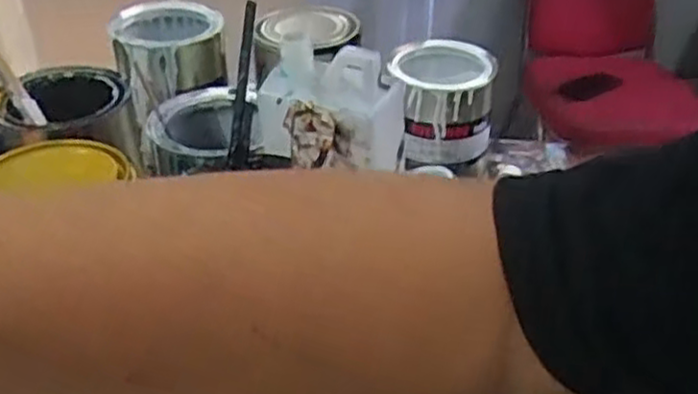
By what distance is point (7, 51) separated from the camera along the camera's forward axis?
2.157 m

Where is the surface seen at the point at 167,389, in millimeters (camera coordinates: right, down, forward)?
(-47, 51, 199)

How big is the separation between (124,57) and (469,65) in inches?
13.62

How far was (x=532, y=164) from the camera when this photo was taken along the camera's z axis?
2.815 ft

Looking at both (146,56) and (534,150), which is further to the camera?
(534,150)

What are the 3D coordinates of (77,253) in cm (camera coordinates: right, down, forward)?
(-6.3, 1.3, 18.0)

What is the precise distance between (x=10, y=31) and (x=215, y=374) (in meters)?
2.170

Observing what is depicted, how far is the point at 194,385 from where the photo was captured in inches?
7.91

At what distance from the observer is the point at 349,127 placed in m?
0.508

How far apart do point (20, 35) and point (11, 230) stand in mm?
2170

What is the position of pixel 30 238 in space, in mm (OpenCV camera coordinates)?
(-72, 9, 174)

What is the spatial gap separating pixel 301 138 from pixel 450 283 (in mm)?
289

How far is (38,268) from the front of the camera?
17.2 centimetres

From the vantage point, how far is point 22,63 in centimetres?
215.8

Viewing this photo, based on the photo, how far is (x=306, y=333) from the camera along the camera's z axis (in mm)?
203

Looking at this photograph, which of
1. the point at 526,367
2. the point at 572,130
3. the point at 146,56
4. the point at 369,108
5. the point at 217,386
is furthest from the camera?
the point at 572,130

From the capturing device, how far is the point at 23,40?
213.6 centimetres

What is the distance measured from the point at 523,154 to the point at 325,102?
40.4cm

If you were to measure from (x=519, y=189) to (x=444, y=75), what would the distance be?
0.547 meters

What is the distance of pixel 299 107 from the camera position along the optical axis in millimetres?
497

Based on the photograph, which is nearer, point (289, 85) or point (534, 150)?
point (289, 85)

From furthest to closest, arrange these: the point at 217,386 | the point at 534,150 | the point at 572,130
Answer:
the point at 572,130
the point at 534,150
the point at 217,386

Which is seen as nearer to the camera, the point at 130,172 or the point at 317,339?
the point at 317,339
